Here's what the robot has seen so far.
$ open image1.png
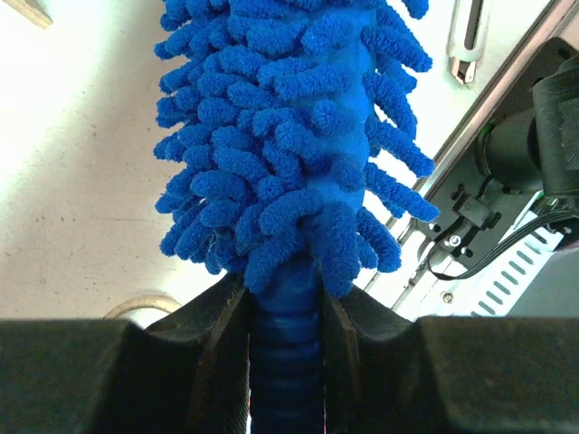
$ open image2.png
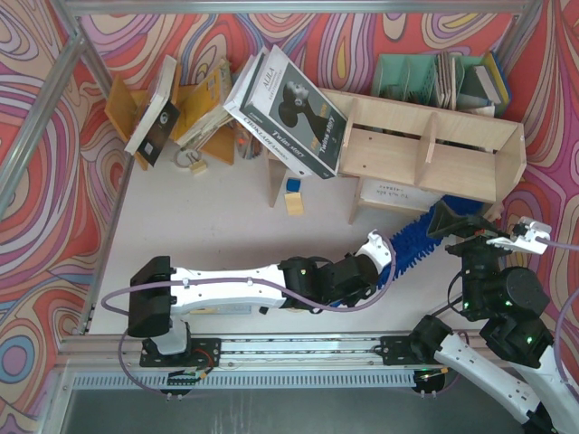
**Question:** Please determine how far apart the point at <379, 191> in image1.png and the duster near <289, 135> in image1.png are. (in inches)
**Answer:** 1.4 inches

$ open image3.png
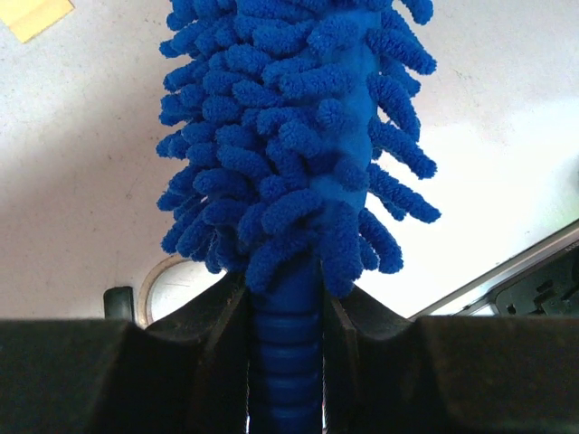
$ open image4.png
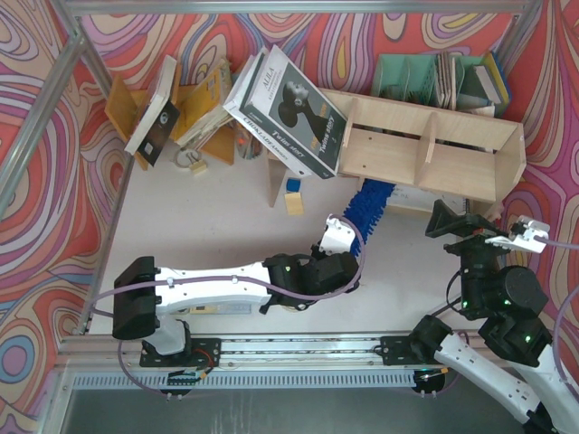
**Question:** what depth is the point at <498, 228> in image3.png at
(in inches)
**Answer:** 12.0 inches

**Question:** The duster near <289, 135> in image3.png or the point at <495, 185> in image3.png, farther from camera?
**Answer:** the point at <495, 185> in image3.png

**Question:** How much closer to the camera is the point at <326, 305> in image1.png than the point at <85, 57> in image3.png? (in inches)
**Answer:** 7.5 inches

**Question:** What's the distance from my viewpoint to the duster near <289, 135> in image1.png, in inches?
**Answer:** 3.9 inches

